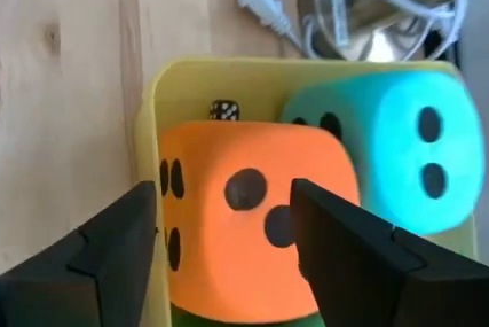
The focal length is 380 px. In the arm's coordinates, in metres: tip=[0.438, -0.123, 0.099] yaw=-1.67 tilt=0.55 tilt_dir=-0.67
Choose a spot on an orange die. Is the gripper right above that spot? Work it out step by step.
Orange die: pixel (244, 222)
Spot straight below the gripper: (192, 196)
Gap right in the image ≈ 0.020 m
Gap up in the image ≈ -0.010 m
Image right, in the arm's axes = (cos(yaw), sin(yaw)) = (cos(-1.67), sin(-1.67)) = (-0.099, -0.995)
Image up, in the arm's axes = (-sin(yaw), cos(yaw)) = (0.995, -0.099)
Move = gap right × image right + gap up × image up = 0.020 × (-0.099, -0.995) + (-0.010) × (0.995, -0.099) = (-0.012, -0.019) m
Goal = tip + move = (0.438, -0.123) + (-0.012, -0.019) = (0.426, -0.142) m
Length of the move = √((-0.012)² + (-0.019)²) = 0.022 m
Lined up (within 0.02 m)? 0.022 ≥ 0.02, so no
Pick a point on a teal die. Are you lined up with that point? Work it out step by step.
Teal die: pixel (393, 152)
Spot straight below the gripper: (192, 196)
Gap right in the image ≈ 0.097 m
Gap up in the image ≈ 0.019 m
Image right, in the arm's axes = (cos(yaw), sin(yaw)) = (cos(-1.67), sin(-1.67)) = (-0.099, -0.995)
Image up, in the arm's axes = (-sin(yaw), cos(yaw)) = (0.995, -0.099)
Move = gap right × image right + gap up × image up = 0.097 × (-0.099, -0.995) + 0.019 × (0.995, -0.099) = (0.009, -0.098) m
Goal = tip + move = (0.438, -0.123) + (0.009, -0.098) = (0.447, -0.221) m
Length of the move = √(0.009² + (-0.098)²) = 0.098 m
Lined up (within 0.02 m)? 0.098 ≥ 0.02, so no
